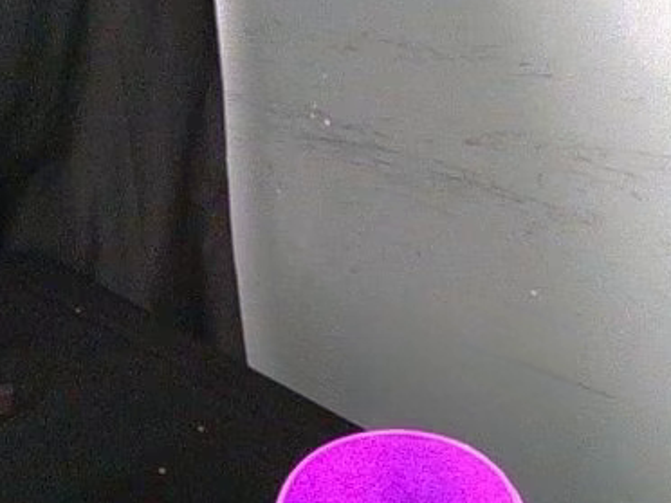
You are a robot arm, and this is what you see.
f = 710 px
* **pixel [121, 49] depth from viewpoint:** 37.0 inches.
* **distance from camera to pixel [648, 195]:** 26.9 inches.
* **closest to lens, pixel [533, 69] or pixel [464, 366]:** Pixel [533, 69].
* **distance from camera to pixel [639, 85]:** 26.2 inches.
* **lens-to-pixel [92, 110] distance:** 37.7 inches.
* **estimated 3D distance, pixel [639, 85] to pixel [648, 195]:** 4.1 inches.
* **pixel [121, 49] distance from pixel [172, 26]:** 2.9 inches.
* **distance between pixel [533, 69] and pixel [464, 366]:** 14.4 inches.
